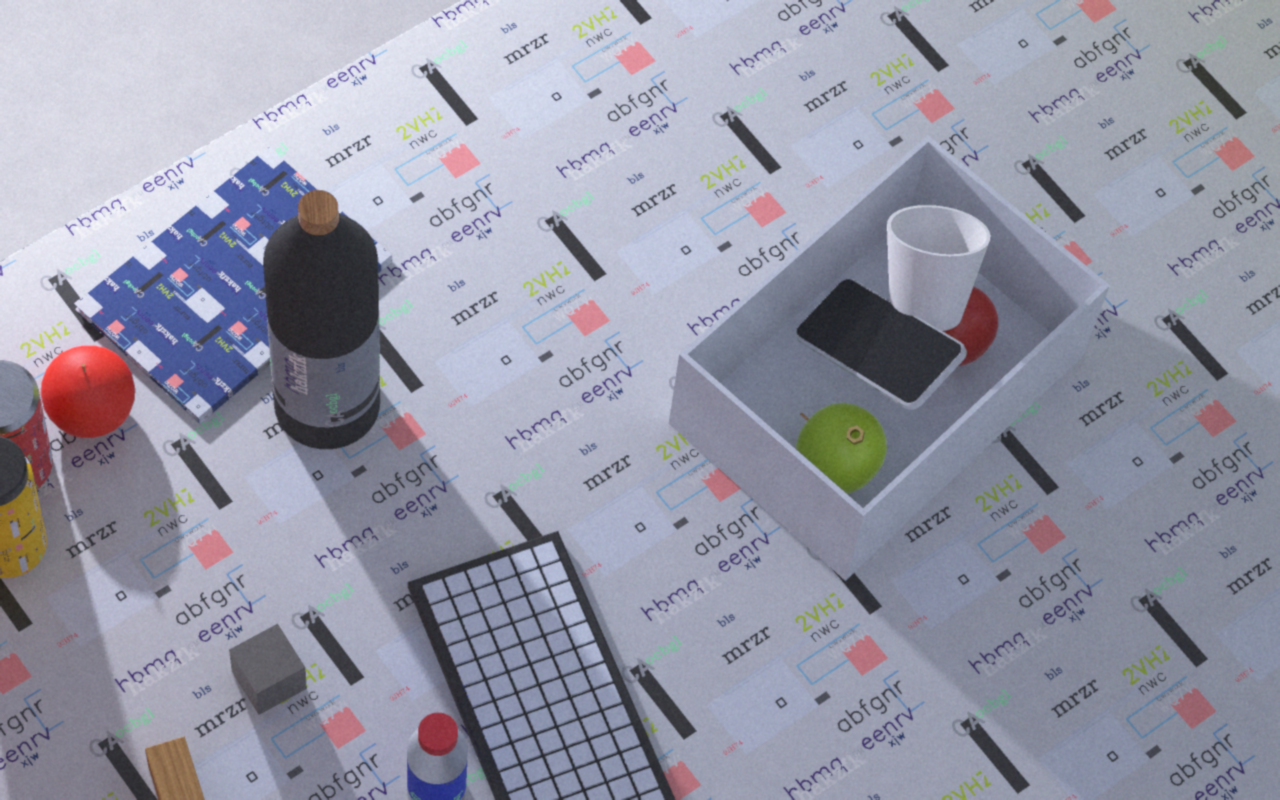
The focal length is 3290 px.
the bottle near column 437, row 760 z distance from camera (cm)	247
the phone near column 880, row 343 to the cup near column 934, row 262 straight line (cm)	8
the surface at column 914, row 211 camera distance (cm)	269
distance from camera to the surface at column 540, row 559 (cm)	264
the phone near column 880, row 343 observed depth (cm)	266
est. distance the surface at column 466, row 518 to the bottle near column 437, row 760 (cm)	27
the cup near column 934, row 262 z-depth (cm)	263
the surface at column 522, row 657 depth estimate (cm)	260
